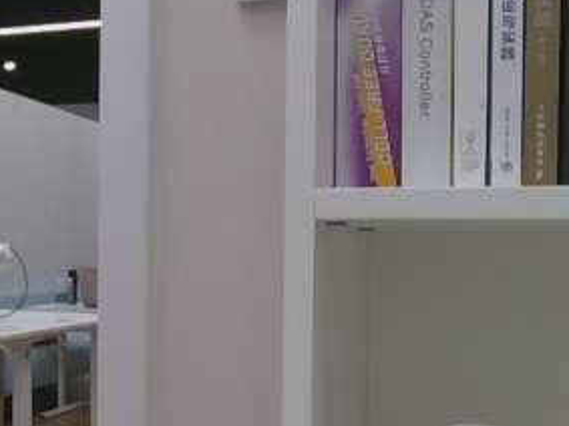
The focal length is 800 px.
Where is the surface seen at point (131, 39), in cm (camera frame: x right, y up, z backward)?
(-14.5, 16.2, -74.3)

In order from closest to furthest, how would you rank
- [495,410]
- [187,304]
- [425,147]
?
[425,147]
[495,410]
[187,304]

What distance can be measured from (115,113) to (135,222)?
10.7cm

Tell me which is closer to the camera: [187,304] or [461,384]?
[461,384]

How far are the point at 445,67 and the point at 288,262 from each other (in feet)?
0.520

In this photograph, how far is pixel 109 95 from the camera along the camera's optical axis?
75.3 centimetres

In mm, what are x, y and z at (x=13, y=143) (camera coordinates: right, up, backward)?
(-1800, 457, -5124)

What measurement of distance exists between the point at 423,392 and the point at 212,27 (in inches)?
14.94

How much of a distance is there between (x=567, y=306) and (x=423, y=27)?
27.5 centimetres

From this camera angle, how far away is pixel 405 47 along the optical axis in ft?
1.679

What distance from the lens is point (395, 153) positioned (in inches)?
20.13

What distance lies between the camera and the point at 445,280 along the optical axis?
670mm

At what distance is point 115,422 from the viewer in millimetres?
730

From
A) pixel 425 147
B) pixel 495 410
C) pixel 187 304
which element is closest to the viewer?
pixel 425 147

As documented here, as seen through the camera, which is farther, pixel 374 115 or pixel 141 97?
pixel 141 97

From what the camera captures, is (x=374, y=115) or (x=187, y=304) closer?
(x=374, y=115)

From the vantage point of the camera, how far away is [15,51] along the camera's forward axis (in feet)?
21.841

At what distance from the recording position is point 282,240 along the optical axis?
71.3 cm

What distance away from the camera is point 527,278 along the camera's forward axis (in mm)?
655

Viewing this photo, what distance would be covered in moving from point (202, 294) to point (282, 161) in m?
0.143

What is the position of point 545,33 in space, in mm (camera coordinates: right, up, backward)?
(153, 105, -487)

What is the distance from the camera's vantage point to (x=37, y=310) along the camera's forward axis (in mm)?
3671

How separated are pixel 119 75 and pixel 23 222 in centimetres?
467.8
